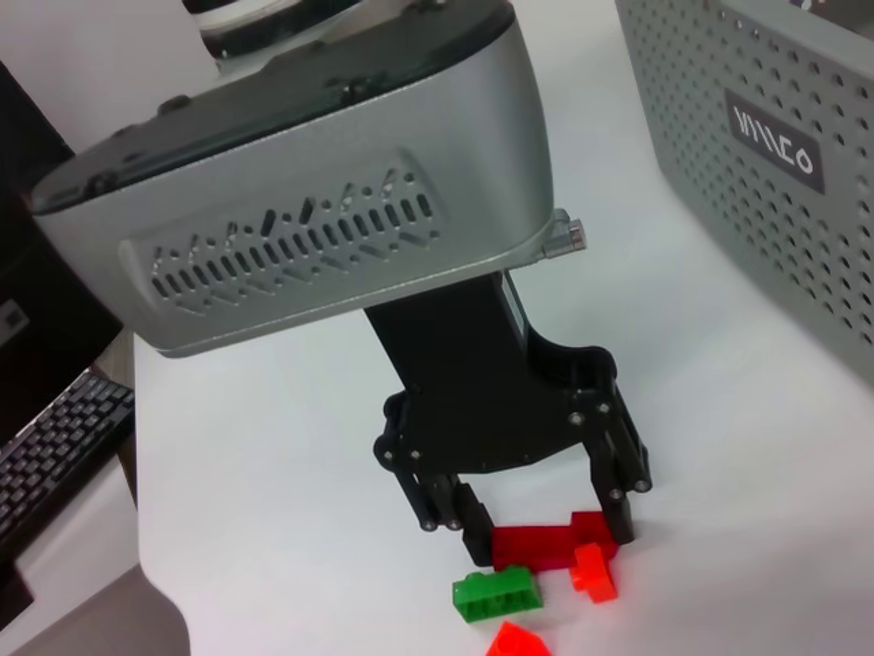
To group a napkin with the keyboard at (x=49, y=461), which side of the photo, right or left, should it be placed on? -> Left
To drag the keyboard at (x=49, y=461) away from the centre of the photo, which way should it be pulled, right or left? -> Left
